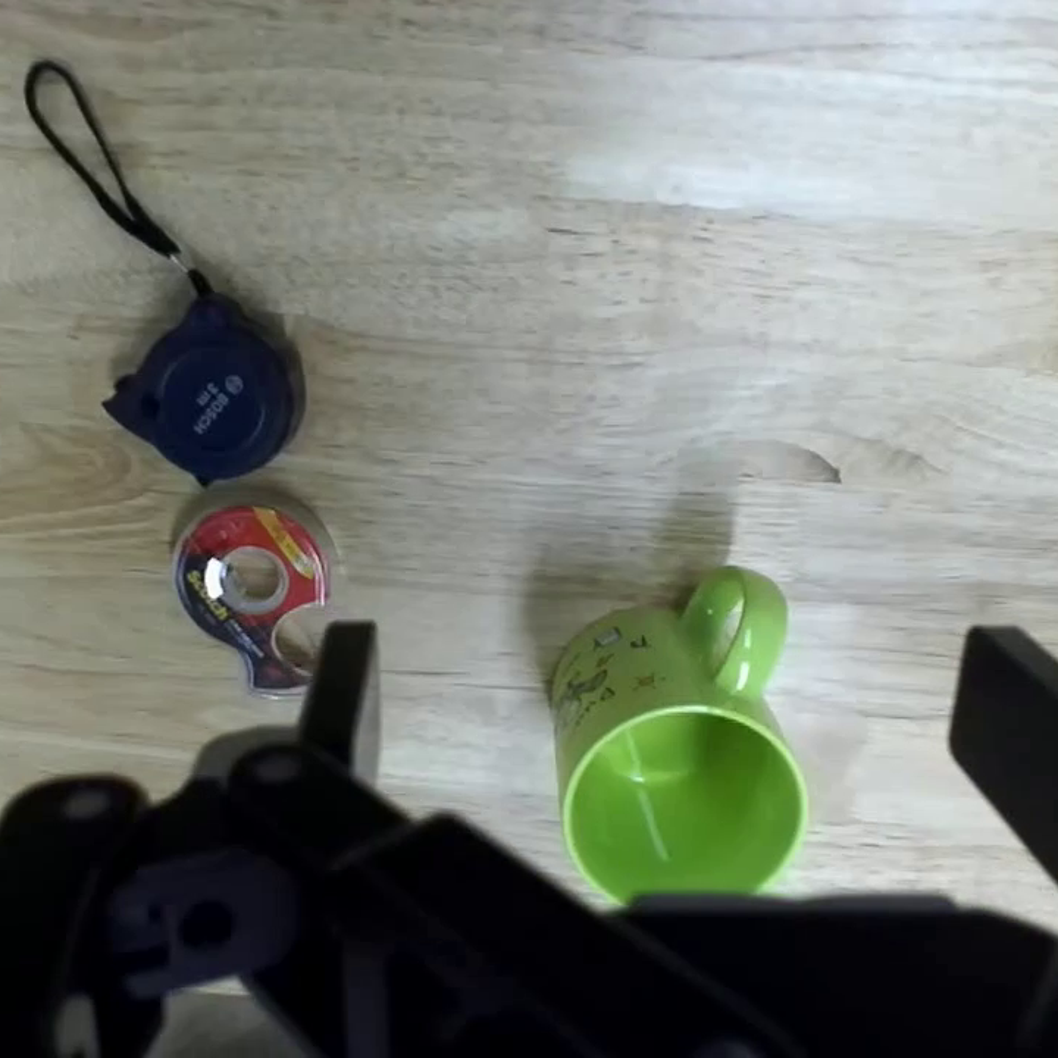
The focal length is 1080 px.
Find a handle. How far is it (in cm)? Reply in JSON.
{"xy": [731, 589], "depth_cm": 39.6}
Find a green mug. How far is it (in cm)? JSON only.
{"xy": [678, 769], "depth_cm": 46.6}
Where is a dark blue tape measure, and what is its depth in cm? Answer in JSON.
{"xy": [207, 401], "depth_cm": 39.8}
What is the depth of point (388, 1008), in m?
0.10
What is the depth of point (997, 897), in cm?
49.1
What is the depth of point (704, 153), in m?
0.40
